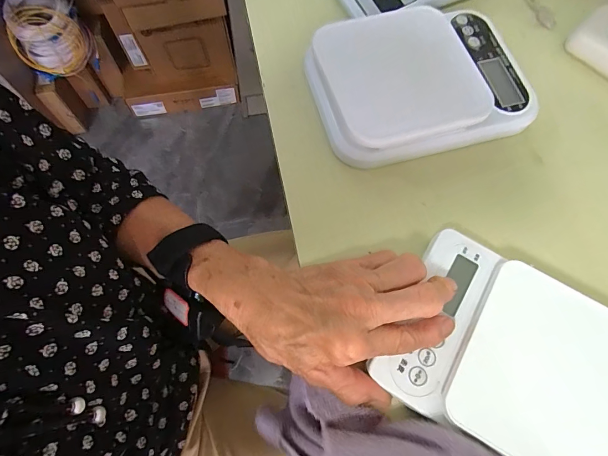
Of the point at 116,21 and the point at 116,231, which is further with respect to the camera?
the point at 116,21

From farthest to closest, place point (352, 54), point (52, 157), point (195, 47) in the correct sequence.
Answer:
point (195, 47)
point (352, 54)
point (52, 157)

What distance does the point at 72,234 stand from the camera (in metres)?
0.244

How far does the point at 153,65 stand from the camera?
3.551 feet

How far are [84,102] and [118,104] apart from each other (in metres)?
0.104

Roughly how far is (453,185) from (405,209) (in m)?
0.051

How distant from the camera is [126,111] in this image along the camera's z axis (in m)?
1.229

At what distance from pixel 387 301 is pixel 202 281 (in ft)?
0.441

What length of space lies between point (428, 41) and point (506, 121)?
0.102m

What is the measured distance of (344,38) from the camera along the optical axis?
1.109 ft

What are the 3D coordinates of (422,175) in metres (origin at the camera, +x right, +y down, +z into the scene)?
(0.106, -0.047, 0.329)

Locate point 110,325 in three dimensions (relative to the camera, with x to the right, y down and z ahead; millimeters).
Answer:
(-135, 68, 242)

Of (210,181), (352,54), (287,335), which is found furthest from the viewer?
(210,181)

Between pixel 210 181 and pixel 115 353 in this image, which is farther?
pixel 210 181

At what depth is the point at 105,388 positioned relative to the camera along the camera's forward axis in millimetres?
248

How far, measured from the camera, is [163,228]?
0.996ft

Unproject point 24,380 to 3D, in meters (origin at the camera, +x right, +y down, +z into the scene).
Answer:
(-0.154, 0.084, 0.188)

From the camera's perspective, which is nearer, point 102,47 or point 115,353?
point 115,353

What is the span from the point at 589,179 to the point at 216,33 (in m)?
0.993

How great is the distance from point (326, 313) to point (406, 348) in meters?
0.061

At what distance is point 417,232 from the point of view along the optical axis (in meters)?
0.316

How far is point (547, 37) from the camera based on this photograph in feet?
1.311

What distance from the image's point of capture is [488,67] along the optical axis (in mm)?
358
